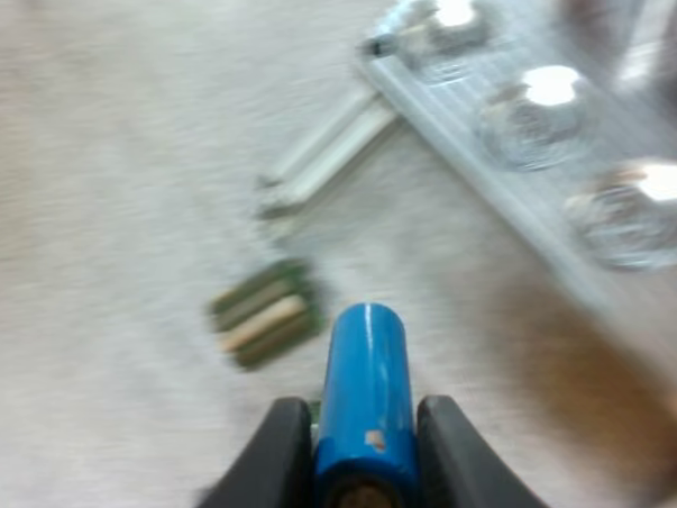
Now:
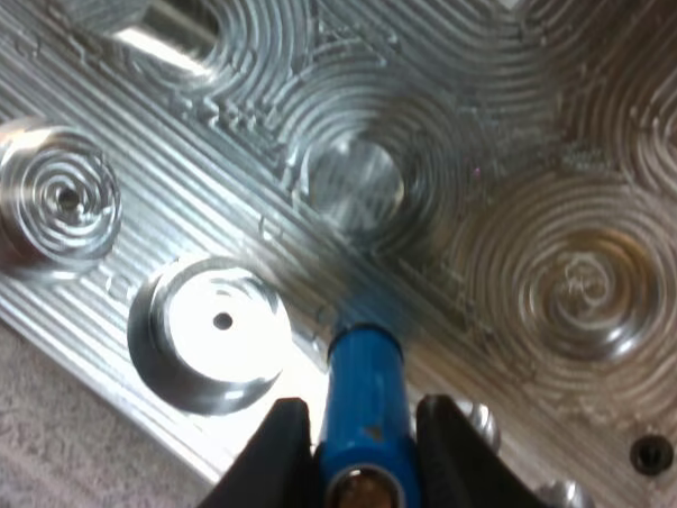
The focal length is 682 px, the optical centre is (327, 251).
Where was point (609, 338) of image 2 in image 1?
out of view
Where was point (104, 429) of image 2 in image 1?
[463, 329]
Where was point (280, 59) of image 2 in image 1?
out of view
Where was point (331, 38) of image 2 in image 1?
out of view
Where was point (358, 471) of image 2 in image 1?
moved
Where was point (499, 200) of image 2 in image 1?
out of view
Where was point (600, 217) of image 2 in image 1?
out of view
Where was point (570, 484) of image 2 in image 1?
out of view
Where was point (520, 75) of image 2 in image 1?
out of view
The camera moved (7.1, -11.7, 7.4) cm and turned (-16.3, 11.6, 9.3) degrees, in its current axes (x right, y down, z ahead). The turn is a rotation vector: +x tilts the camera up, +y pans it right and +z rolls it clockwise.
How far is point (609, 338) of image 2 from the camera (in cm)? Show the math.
Same point in image 1: out of view, so can't triangulate
Depth ≈ 16.1 cm
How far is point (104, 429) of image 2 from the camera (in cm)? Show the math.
Same point in image 1: (463, 329)
Lens distortion: small
Without the rotation = (463, 329) rotated by (16.3, -11.6, -9.3) degrees = (318, 122)
Shift in y = 122 - 429 = -307 px
Pixels from centre = 122 - 251 = -129 px
Depth = (focal length * move down - pixels from centre * move ahead) / shift = (682 * (-11.7) - (-129) * 7.4) / (-307) = (-7979.4 - (-954.6)) / (-307) = -7024.8 / (-307) = 22.9 cm
